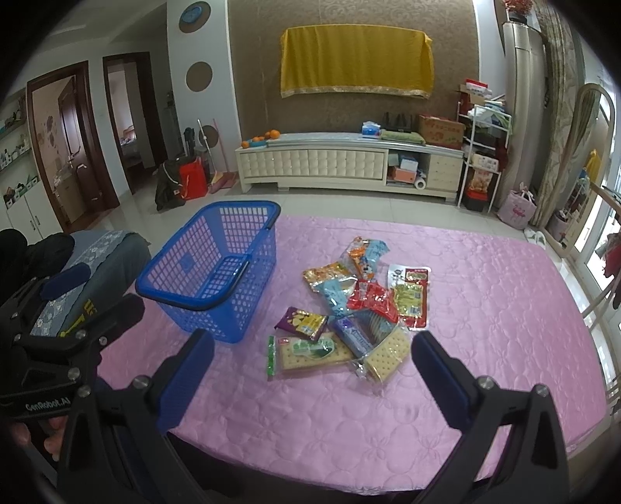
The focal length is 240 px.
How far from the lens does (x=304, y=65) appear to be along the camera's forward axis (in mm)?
1314

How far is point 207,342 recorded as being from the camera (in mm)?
96

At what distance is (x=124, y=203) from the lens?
212.1 centimetres

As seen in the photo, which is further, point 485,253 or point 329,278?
point 485,253

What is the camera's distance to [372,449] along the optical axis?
0.712 feet

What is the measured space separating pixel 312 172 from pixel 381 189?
523mm

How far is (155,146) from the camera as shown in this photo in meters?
2.679

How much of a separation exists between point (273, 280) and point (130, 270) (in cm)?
59.8

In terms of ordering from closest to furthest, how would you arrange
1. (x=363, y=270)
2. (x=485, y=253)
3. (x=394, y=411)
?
(x=394, y=411), (x=363, y=270), (x=485, y=253)

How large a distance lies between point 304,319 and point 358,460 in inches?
8.95

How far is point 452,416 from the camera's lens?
0.203ft

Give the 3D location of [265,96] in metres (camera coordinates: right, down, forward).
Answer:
(-0.384, -1.392, 1.595)

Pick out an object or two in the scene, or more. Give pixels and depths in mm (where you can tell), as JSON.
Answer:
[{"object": "green label", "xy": [310, 352], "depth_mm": 316}, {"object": "grey patterned cover", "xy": [97, 259]}, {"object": "pink table cloth", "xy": [485, 310], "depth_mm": 356}, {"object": "purple packet", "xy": [300, 323], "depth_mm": 358}, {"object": "empty blue plastic basket", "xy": [211, 267], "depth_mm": 477}, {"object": "red packet", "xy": [372, 300], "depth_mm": 349}]

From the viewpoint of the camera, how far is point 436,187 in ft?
5.048

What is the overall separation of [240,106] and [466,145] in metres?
1.860

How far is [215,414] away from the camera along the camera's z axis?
25.7cm

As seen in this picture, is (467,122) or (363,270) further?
(467,122)

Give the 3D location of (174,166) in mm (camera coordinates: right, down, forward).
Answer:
(-1151, -814, 1628)
